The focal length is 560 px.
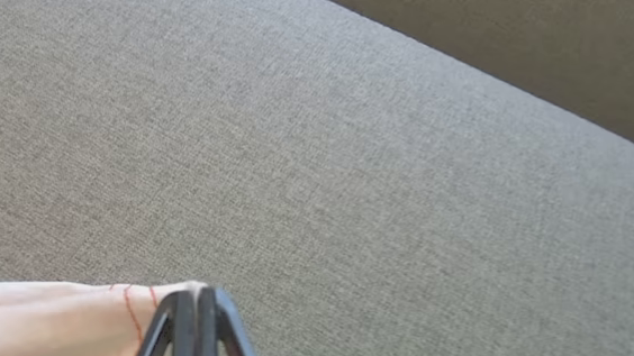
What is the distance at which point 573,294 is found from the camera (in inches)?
8.37

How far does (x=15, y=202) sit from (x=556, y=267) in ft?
0.64

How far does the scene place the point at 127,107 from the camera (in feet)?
0.69

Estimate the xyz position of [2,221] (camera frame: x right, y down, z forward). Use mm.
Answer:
(-113, 16, 183)

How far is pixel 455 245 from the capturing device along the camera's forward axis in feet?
0.69

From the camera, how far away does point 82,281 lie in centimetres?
17.8

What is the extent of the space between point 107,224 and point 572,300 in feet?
0.54

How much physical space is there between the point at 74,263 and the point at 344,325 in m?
0.10

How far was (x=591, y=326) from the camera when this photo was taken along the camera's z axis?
208 millimetres

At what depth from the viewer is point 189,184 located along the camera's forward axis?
0.653ft

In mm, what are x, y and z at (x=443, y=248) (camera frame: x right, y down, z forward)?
(43, 25, 209)

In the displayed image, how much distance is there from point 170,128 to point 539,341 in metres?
0.15

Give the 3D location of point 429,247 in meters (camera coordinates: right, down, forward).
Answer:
(0.038, 0.025, 0.208)

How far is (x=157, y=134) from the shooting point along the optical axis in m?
0.21

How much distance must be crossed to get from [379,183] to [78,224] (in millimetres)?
112

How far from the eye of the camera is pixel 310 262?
0.645ft

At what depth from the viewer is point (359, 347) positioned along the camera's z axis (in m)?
0.19

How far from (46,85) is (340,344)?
0.496 feet
